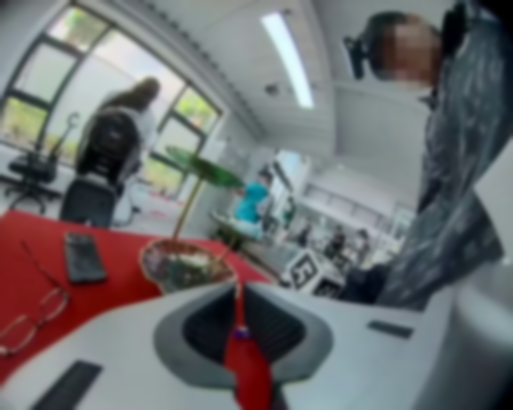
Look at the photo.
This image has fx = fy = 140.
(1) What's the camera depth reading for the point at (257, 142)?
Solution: 364 cm
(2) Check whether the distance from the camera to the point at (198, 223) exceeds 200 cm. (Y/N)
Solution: Y
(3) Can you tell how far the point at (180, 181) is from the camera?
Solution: 274 cm
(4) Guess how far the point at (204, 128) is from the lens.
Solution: 269 cm
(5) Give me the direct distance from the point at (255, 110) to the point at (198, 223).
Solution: 271 cm
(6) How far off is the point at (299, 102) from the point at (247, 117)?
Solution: 162 cm
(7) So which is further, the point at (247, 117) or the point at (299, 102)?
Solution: The point at (247, 117)
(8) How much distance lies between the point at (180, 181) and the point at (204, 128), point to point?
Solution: 127 cm
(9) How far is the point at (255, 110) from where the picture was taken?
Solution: 279 cm
